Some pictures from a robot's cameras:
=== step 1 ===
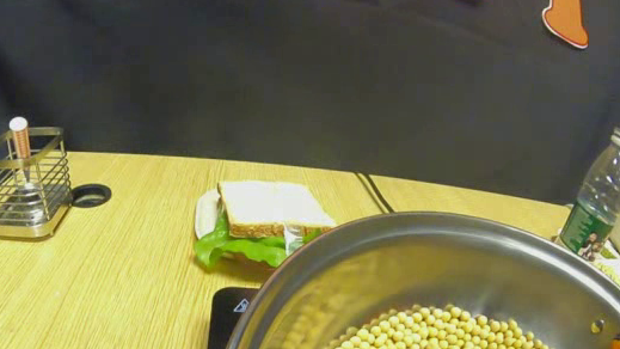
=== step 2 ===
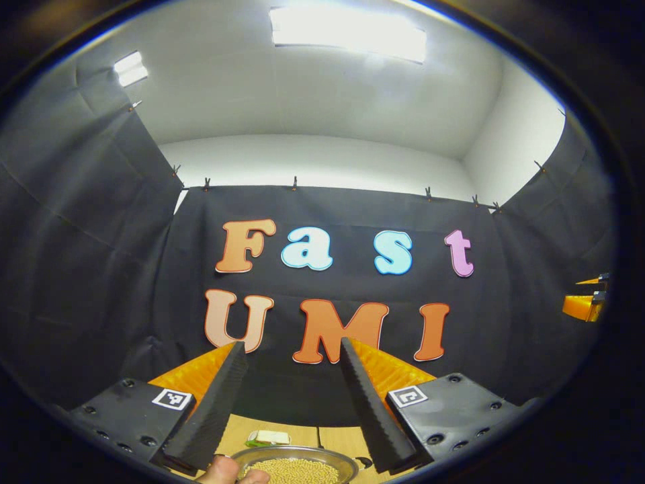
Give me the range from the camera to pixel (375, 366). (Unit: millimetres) 103 millimeters
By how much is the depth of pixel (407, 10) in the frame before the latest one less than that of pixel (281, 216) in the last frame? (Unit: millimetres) 552 millimeters
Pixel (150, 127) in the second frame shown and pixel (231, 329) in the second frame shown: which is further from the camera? pixel (150, 127) in the second frame shown
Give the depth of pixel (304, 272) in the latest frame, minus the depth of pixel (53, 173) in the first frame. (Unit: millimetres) 538 millimeters
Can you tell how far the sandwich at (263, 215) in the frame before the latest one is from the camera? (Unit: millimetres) 331 millimeters
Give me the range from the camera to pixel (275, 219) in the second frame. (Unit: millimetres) 1051 millimeters
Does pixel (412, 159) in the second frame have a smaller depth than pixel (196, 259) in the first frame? no
